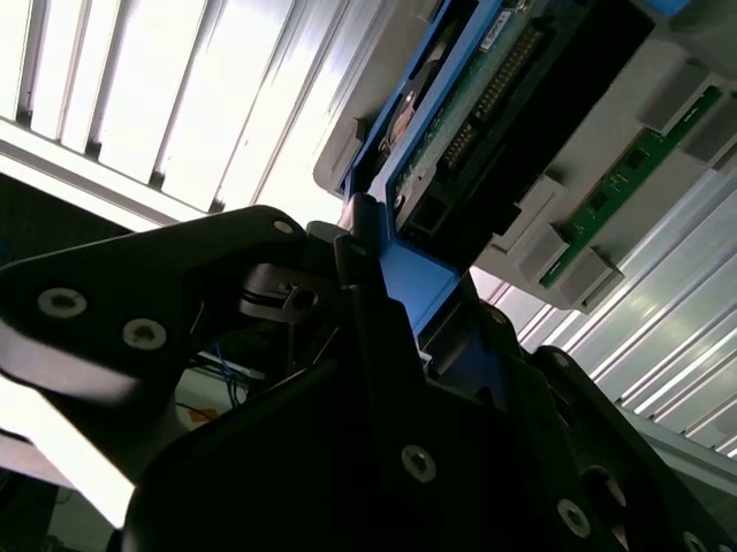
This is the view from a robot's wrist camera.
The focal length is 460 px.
1. Is pixel column 30, row 115 nearer the camera than pixel column 103, row 306, or is it the reverse? Format: JSON
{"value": "pixel column 103, row 306"}
2. In this picture, how far from the camera is pixel column 55, row 274, in centimetres? Format: JSON
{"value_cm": 7.1}
3. dist pixel column 30, row 115 to pixel column 105, row 284, in centimetres? Format: JSON
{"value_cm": 26.6}
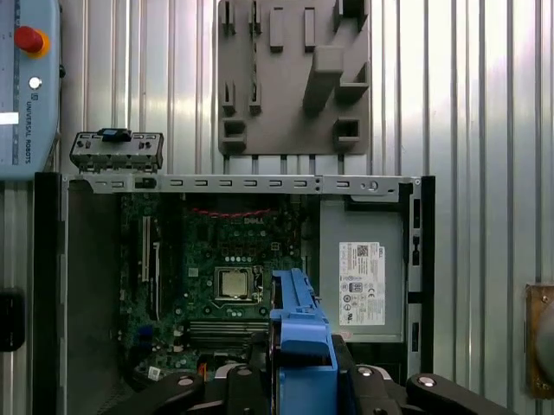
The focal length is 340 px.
4. In this picture, how far from the camera is pixel column 506, row 270, in centimetres? Format: JSON
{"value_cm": 47.6}
5. dist pixel column 260, row 92 to pixel column 109, row 317, in centimetres? Format: JSON
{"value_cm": 35.4}
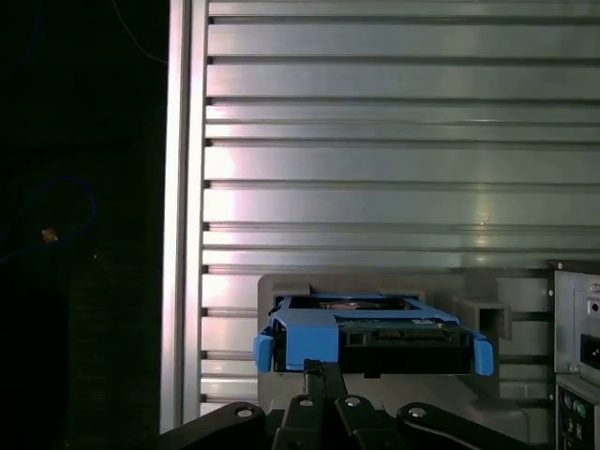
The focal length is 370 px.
6. In this picture, how far from the camera is pixel column 465, row 313, in centimetres? Format: JSON
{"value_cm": 30.9}
7. dist pixel column 205, row 360 to pixel column 400, row 195, in centimetres? Format: JSON
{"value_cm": 23.7}
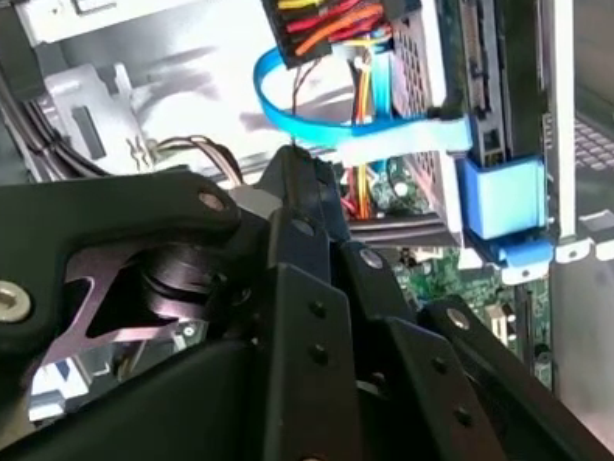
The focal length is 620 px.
8. In this picture, how far from the camera is pixel column 485, row 22, in centimetres? Format: JSON
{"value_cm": 19.0}
9. dist pixel column 296, row 168 to pixel column 451, row 58, in centimetres? Format: JSON
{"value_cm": 8.4}
